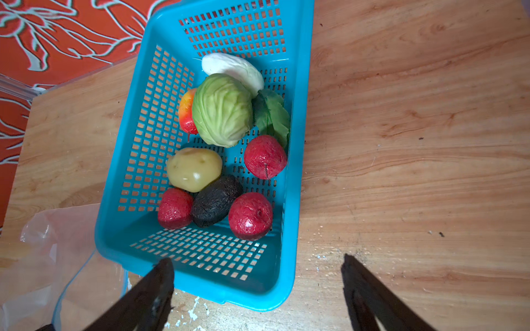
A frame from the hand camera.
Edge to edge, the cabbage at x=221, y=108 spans 87 millimeters.
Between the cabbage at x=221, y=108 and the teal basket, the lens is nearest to the teal basket.
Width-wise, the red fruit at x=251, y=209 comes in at 57 millimeters.
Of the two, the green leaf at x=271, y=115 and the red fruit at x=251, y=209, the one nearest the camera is the red fruit.
